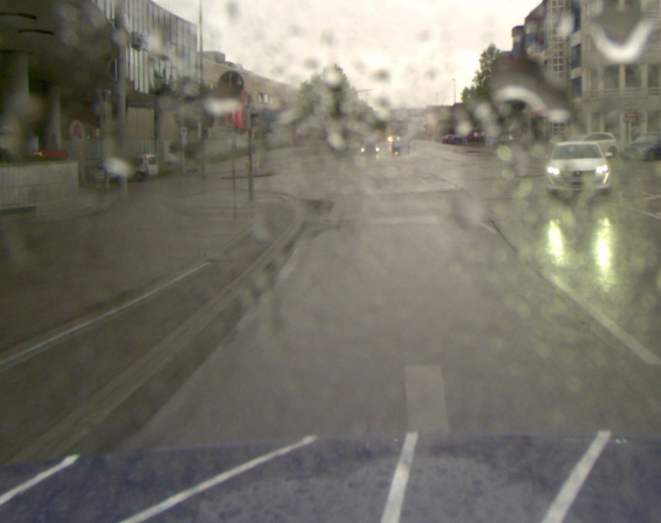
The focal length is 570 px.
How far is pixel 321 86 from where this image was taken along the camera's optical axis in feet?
202

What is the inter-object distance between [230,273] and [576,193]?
34.3 ft

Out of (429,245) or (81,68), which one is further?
(81,68)

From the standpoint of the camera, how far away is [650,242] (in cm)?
785

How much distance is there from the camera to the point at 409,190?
19.1 metres

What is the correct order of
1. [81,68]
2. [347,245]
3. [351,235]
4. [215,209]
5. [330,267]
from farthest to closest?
[81,68]
[215,209]
[351,235]
[347,245]
[330,267]

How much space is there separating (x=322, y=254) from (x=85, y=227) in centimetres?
528

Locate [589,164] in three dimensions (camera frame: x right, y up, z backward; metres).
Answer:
(7.16, 2.56, -14.53)

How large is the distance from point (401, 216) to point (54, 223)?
6965mm

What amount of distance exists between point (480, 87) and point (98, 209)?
217ft

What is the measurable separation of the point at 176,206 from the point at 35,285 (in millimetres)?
9303

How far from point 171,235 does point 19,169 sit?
131 inches

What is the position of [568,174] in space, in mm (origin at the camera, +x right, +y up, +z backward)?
(6601, 2323, -14714)

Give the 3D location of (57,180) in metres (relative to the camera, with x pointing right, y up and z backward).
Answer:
(-5.45, 1.76, -12.51)

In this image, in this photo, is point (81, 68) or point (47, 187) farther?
point (81, 68)

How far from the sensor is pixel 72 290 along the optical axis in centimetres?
722

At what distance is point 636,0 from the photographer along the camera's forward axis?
44.0 metres

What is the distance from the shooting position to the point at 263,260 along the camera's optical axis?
27.0 ft

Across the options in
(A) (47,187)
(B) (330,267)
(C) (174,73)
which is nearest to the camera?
(B) (330,267)

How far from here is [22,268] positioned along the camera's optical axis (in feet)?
27.7

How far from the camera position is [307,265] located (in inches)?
328

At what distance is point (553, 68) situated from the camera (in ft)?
183

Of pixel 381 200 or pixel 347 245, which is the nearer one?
pixel 347 245
